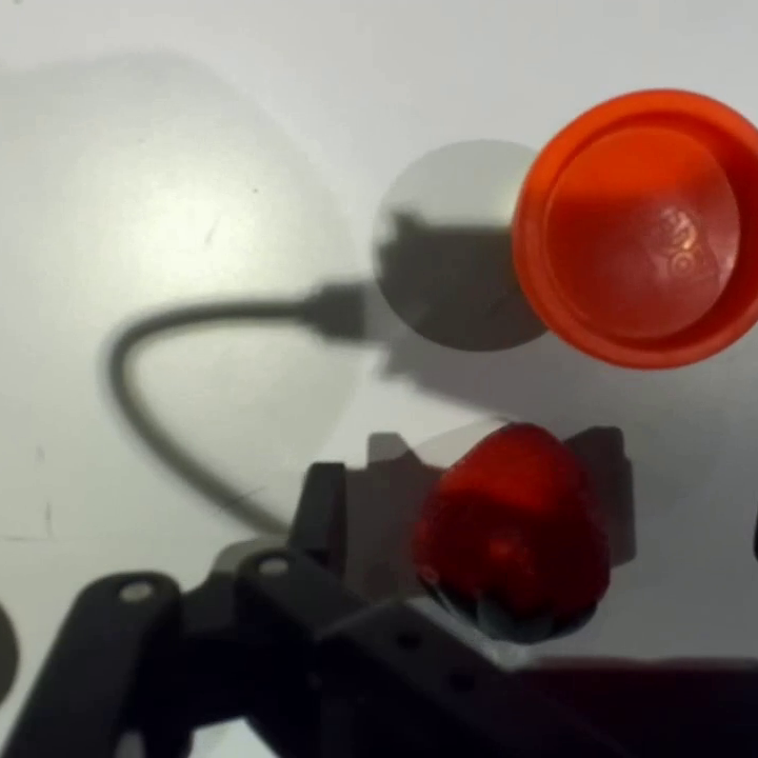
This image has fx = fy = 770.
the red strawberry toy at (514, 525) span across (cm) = 4.5
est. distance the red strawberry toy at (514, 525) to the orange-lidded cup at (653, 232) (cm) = 6.7
